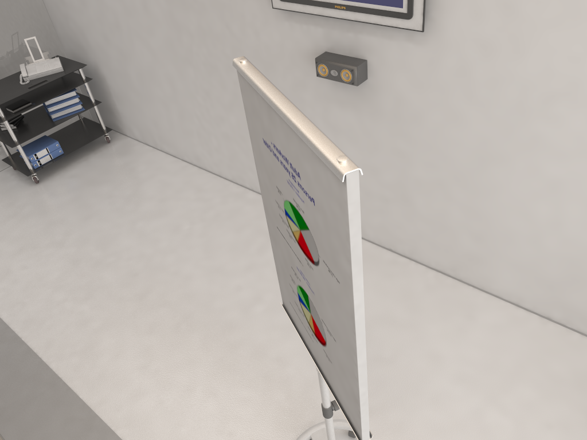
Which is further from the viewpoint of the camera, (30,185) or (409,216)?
(30,185)

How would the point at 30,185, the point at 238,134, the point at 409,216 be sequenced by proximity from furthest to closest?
the point at 30,185, the point at 238,134, the point at 409,216

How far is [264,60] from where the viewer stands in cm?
347

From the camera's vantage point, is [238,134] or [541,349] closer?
[541,349]

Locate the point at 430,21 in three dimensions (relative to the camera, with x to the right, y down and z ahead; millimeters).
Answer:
(681, -990, 2533)

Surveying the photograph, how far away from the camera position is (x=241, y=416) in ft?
9.41

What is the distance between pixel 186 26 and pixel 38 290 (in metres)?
2.28

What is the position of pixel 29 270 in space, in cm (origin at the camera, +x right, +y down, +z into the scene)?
(-209, 40, 403)

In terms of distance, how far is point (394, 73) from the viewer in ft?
9.33

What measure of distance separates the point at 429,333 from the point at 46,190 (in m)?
3.80

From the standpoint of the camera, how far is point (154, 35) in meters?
4.14

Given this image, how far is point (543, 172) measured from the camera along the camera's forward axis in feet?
8.53

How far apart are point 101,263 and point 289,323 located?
166 cm

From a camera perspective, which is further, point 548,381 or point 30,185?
point 30,185

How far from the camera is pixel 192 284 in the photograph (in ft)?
12.2

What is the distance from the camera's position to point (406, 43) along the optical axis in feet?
8.83

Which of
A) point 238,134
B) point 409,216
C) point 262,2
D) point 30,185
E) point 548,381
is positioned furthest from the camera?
point 30,185

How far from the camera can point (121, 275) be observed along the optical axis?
12.7 ft

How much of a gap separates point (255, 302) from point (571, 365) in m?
1.95

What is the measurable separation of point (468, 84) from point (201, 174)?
283 cm

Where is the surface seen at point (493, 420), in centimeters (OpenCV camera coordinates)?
(106, 106, 268)

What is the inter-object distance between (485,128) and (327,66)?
3.16ft

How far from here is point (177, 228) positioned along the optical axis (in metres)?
4.22
